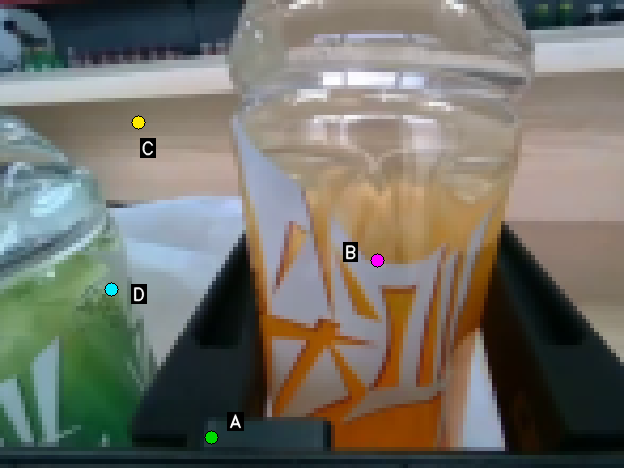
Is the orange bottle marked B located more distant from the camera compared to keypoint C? No
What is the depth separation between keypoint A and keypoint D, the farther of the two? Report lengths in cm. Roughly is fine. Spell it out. Seven centimetres
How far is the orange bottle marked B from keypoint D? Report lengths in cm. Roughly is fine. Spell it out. Nine centimetres
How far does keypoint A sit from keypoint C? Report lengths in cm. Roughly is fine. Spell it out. Forty-seven centimetres
